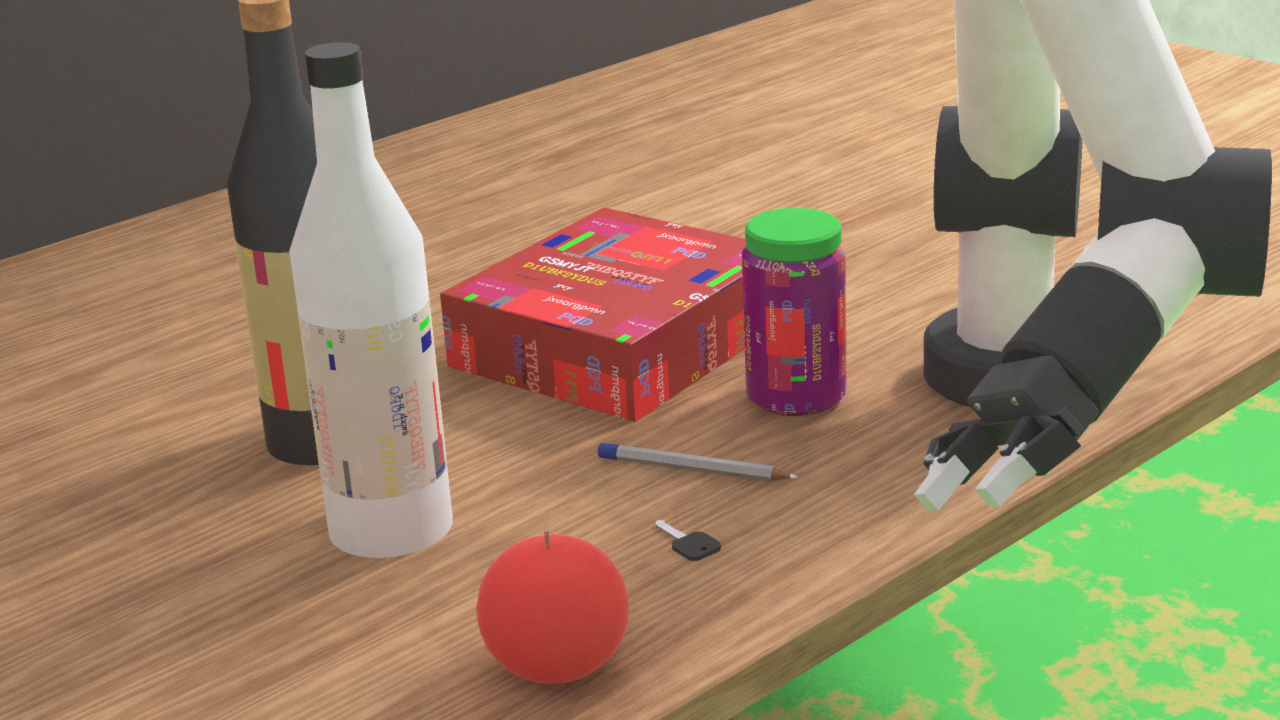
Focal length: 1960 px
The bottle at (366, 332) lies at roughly 1.11 metres from the camera.
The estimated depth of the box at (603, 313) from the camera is 1.33 metres.
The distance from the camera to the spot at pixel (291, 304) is 1.23 metres.
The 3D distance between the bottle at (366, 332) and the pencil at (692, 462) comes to 0.24 metres.
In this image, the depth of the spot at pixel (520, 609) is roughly 1.01 metres.
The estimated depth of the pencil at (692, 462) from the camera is 1.24 metres.
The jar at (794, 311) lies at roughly 1.27 metres from the camera.
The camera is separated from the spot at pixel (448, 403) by 1.35 metres.
